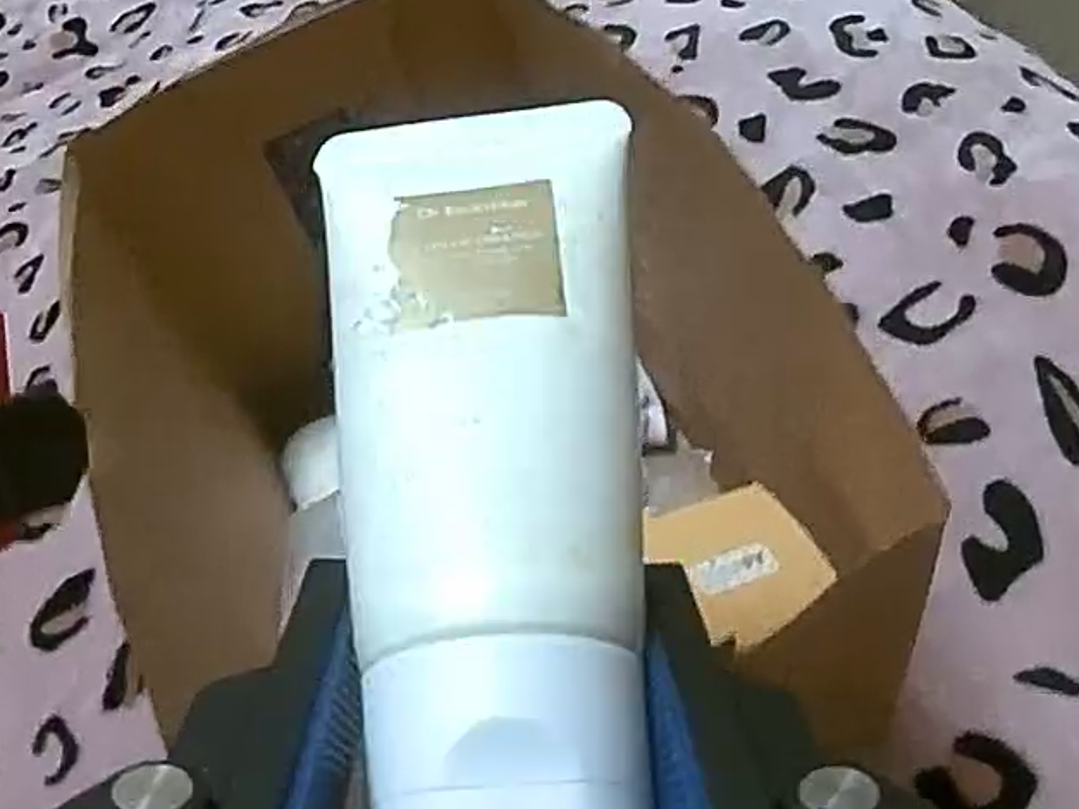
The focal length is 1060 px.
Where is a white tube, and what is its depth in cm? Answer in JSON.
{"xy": [477, 241], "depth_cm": 12.7}
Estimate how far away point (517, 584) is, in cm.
10.0
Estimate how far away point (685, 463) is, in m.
0.342
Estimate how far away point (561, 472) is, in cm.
10.8
